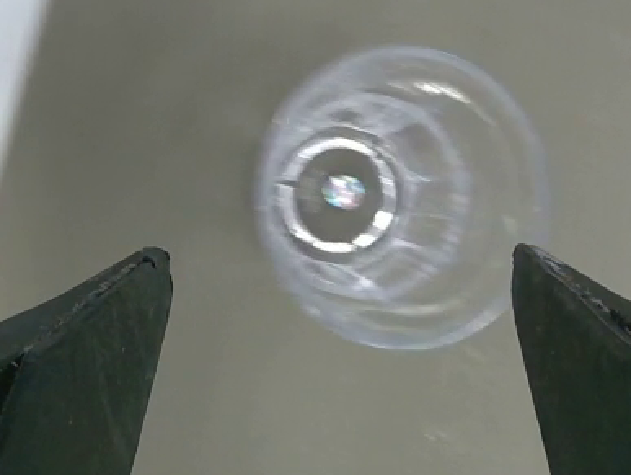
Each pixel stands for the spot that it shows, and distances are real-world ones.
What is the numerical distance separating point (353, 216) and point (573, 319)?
0.155 meters

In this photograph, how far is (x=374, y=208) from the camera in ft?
0.856

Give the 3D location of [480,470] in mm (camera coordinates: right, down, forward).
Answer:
(71, 100, 281)

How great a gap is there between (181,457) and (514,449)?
14.2 centimetres

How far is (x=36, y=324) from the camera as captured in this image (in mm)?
101

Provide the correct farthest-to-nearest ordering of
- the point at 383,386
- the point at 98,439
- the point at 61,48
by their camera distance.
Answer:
1. the point at 383,386
2. the point at 61,48
3. the point at 98,439

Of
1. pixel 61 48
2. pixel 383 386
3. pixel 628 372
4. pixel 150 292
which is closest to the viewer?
pixel 628 372

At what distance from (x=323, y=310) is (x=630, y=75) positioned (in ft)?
0.582

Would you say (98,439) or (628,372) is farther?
(98,439)

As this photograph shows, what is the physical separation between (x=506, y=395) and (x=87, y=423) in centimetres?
21.6

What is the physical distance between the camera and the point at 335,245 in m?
0.260

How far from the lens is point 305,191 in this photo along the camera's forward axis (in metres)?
0.254

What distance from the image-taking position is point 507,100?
0.894 feet

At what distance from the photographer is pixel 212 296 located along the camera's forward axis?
0.831 feet

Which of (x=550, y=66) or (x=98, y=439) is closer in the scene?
(x=98, y=439)

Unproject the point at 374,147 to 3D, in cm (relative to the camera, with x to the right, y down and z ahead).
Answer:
(2.4, -3.7, 25.9)

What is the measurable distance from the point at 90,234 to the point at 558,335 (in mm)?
181

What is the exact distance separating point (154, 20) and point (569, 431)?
8.05 inches

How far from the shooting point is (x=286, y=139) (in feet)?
0.822

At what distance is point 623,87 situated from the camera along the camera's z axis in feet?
0.929

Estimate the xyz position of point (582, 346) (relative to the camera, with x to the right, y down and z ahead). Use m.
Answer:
(0.044, 0.018, 0.105)

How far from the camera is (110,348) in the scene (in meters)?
0.115

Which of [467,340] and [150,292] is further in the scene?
[467,340]
